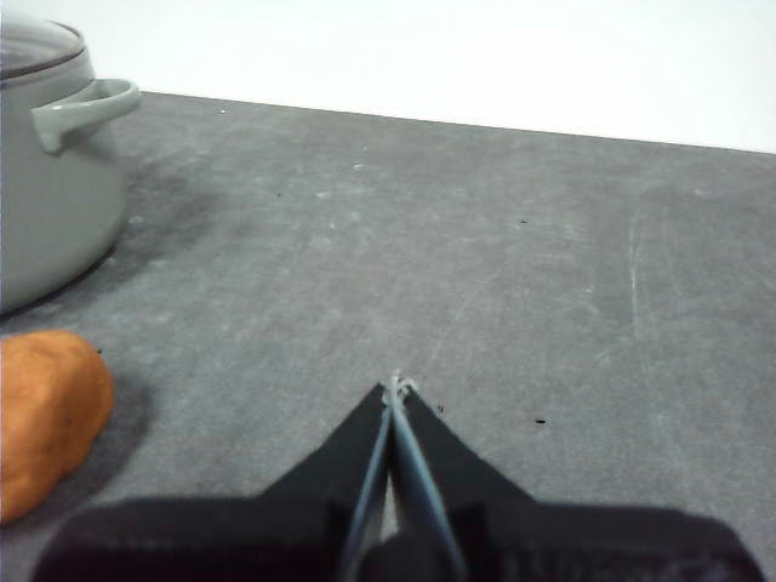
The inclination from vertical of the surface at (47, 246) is 0°.
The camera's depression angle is 34°.
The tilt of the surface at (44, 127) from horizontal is 86°.
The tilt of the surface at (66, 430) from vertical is 2°.
